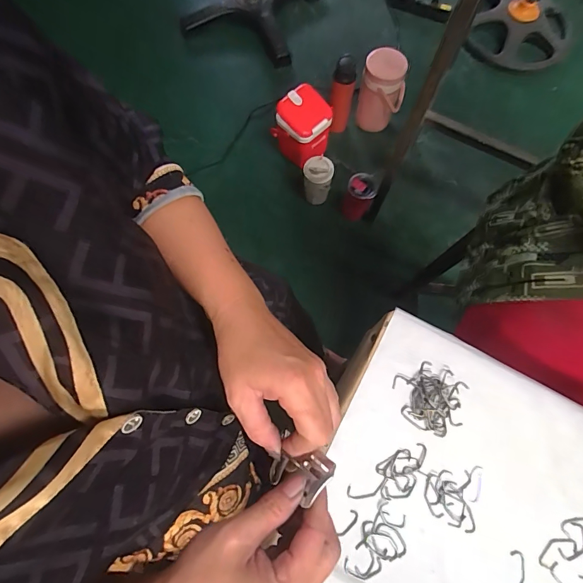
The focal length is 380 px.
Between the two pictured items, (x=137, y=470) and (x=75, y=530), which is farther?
(x=137, y=470)

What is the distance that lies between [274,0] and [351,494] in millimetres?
2023

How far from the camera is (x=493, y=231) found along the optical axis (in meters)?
0.631

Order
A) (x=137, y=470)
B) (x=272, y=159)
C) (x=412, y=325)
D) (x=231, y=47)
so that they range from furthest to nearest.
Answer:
(x=231, y=47), (x=272, y=159), (x=412, y=325), (x=137, y=470)

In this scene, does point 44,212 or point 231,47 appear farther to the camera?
point 231,47

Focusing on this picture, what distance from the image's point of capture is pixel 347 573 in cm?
35.7

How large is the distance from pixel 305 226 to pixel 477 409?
1129 mm

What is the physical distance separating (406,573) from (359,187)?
105.1 cm

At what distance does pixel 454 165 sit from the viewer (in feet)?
5.111

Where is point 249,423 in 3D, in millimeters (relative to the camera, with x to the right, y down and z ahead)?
(-30, 94, 274)

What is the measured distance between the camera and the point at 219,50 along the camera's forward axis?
1.745 metres

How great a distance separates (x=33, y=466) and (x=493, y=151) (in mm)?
1254

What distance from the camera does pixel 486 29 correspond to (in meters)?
1.757

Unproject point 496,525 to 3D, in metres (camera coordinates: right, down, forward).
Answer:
(0.200, 0.229, 0.373)

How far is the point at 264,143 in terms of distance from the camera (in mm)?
1484

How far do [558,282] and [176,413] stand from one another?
482 millimetres

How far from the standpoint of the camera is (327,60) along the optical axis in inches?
61.59

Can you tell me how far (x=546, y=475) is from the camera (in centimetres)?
38.8

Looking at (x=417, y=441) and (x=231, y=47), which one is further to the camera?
(x=231, y=47)

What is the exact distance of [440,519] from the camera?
0.374 meters

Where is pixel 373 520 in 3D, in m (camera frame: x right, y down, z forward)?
(0.080, 0.223, 0.372)

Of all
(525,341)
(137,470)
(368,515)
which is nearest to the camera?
(137,470)

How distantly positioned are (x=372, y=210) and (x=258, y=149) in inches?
20.40
